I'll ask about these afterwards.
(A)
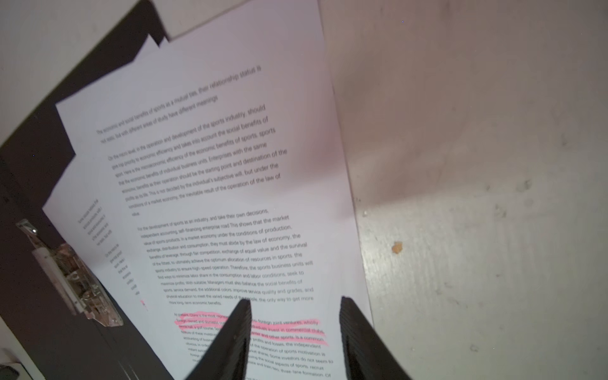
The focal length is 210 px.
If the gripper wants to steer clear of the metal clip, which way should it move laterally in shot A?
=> right
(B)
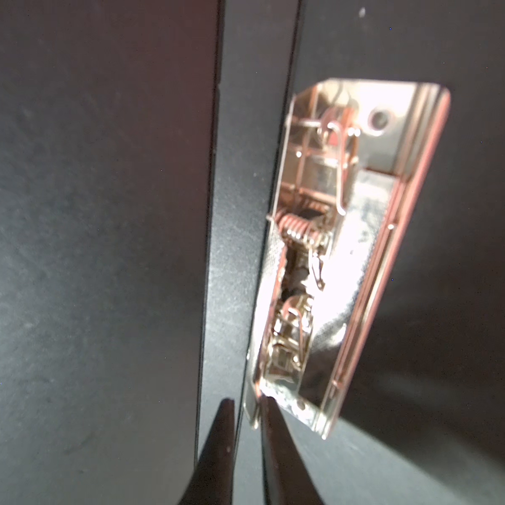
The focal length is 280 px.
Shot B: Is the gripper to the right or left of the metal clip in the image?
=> left
